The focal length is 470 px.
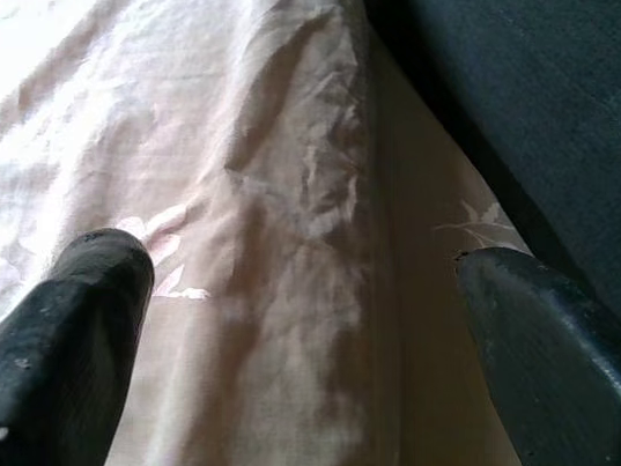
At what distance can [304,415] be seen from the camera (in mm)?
176

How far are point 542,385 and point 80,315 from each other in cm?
7.1

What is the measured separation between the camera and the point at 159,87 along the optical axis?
0.886ft

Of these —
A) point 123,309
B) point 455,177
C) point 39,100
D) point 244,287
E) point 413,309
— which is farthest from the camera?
point 455,177

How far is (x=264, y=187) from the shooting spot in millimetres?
224

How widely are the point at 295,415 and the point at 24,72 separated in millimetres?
270

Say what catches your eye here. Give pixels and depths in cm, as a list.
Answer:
- dark headboard (531, 78): 33.2 cm

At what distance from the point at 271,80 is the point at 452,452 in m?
0.25

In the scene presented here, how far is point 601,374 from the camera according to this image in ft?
0.20

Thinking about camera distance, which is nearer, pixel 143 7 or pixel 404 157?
pixel 143 7

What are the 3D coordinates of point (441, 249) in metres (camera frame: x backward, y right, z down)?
(-0.375, 0.104, 0.013)

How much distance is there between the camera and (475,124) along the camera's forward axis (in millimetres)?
412

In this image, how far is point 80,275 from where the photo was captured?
0.07 meters

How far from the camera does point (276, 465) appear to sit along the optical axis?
6.39 inches

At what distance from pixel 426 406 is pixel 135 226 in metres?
0.21

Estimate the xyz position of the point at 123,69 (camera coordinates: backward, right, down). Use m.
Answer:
(-0.282, -0.115, -0.099)

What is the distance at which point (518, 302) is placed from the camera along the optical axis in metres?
0.08

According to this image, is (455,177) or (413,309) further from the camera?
(455,177)
